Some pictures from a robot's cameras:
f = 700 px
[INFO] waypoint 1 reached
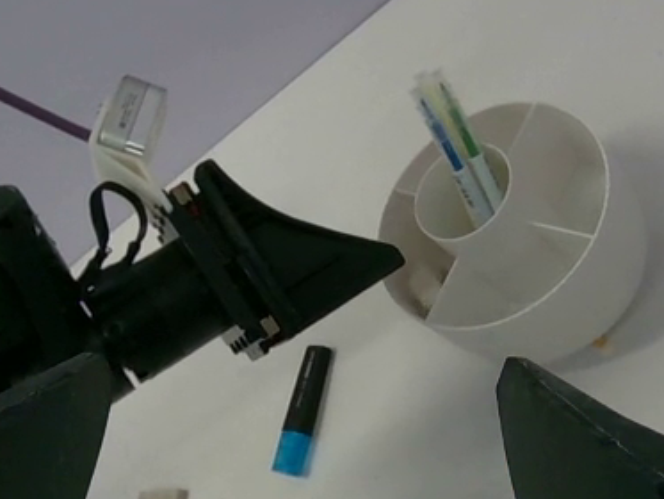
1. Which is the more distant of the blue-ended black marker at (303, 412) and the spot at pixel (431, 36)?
The spot at pixel (431, 36).
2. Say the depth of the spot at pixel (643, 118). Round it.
48 centimeters.
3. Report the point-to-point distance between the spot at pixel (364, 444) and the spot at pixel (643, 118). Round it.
30 centimeters.
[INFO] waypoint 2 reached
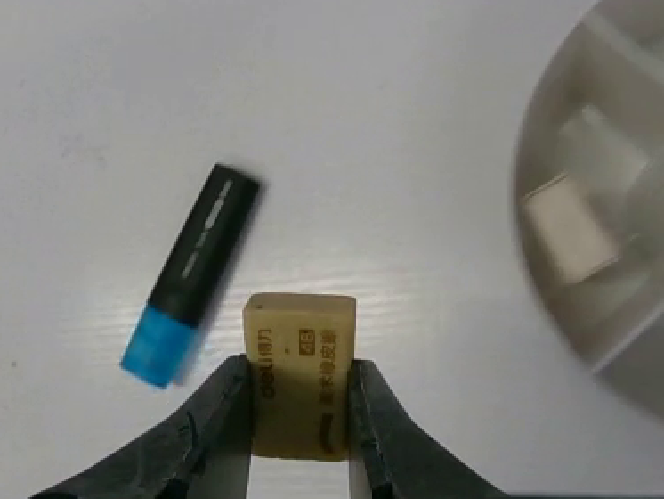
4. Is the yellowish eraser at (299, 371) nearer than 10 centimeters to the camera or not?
No.
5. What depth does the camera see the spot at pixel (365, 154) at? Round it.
31 centimeters.
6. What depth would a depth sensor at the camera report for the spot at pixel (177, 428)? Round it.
10 centimeters.
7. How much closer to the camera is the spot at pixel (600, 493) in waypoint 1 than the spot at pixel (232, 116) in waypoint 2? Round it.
24 centimeters.
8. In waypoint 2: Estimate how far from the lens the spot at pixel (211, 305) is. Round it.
32 centimeters.
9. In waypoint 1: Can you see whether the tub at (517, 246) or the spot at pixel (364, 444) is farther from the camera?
The spot at pixel (364, 444).
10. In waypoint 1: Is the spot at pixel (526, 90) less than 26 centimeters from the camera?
No.
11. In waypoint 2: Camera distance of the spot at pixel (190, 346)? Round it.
32 centimeters.
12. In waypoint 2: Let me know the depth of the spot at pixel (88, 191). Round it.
35 centimeters.
